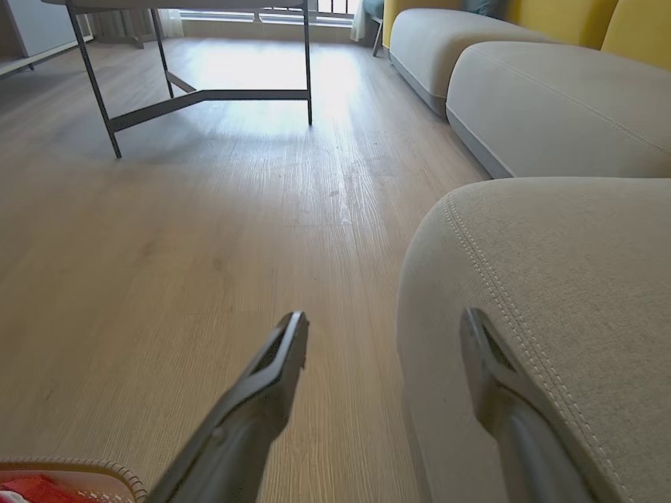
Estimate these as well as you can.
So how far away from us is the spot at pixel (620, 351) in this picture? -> 19.7 centimeters
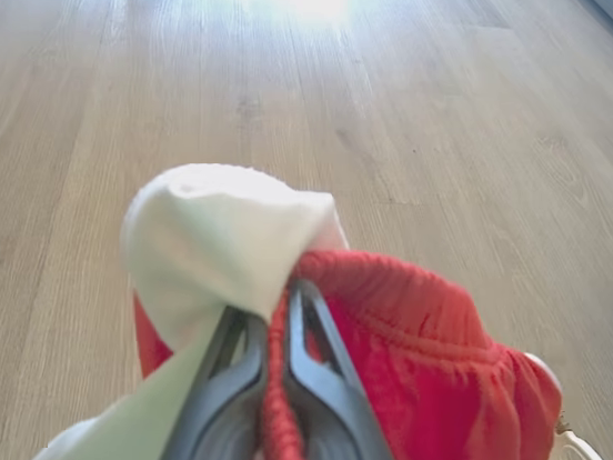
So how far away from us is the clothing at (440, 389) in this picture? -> 11.7 centimeters
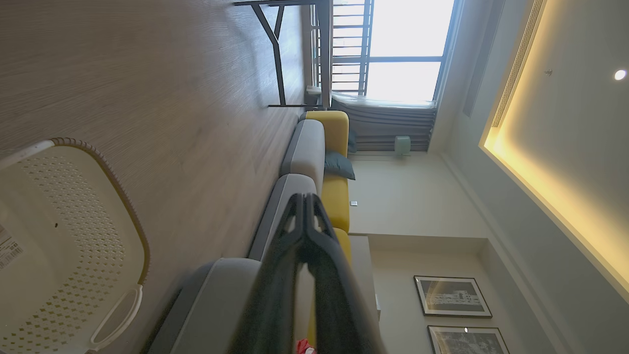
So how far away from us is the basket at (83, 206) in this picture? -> 40.4 centimeters
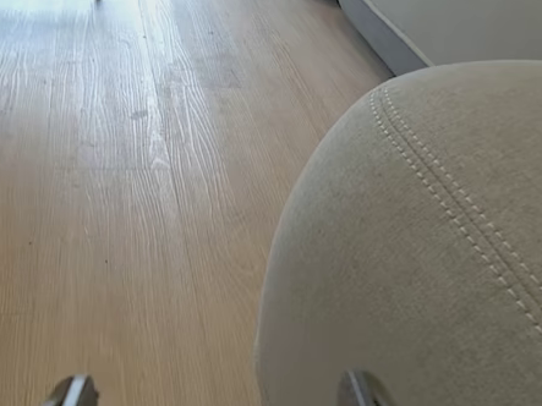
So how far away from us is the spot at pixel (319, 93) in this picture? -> 113.8 centimeters
